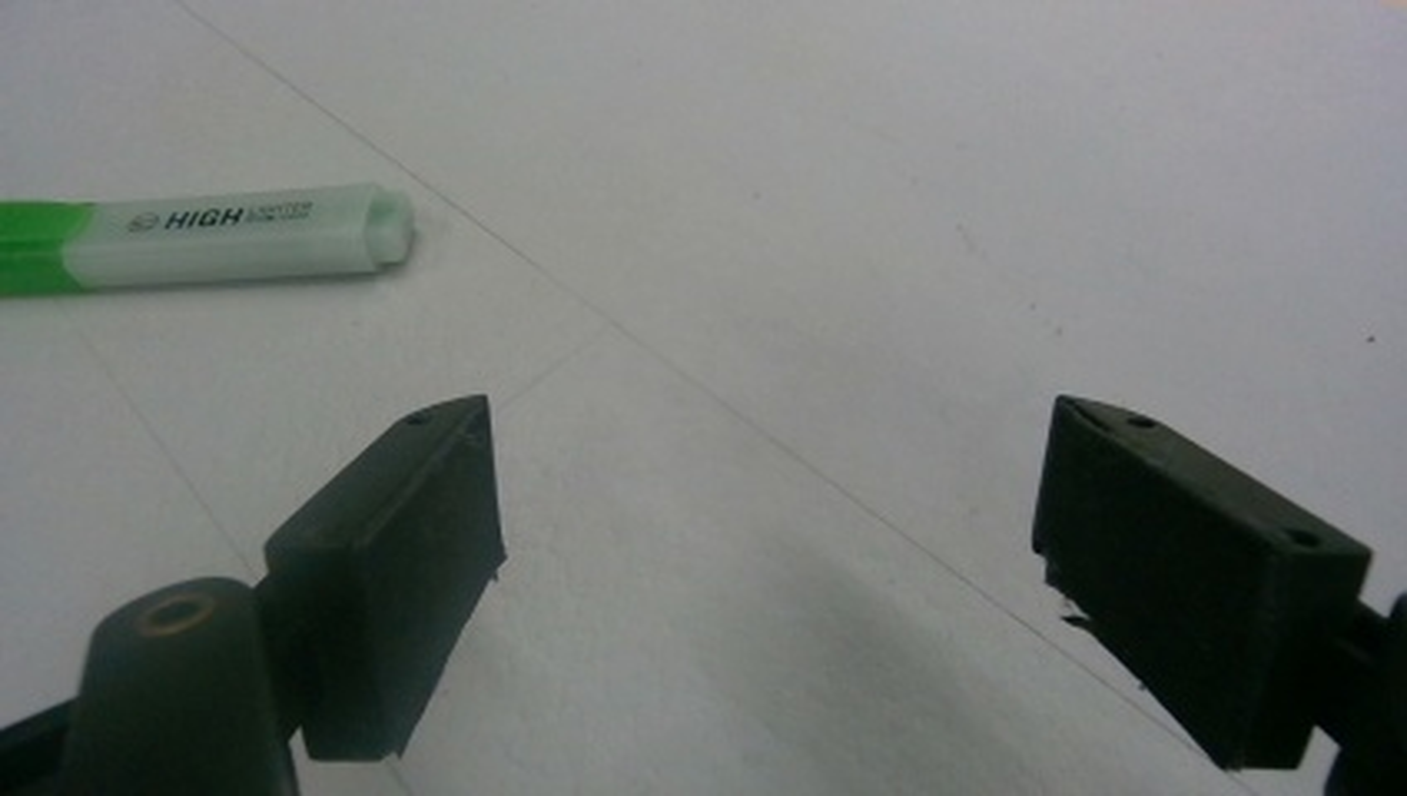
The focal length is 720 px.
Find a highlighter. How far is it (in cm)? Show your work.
Location: (217, 240)
Opposite edges: (204, 197), (208, 283)
Apparent size = √((208 - 204)² + (283 - 197)²) = 86 px
Physical size ≈ 2.3 cm
Depth = focal length · physical size / apparent size = 720 · 2.3 / 86 = 19.3 cm
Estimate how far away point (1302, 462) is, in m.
0.155
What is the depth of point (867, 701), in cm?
12.6
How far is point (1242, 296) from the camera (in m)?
0.184
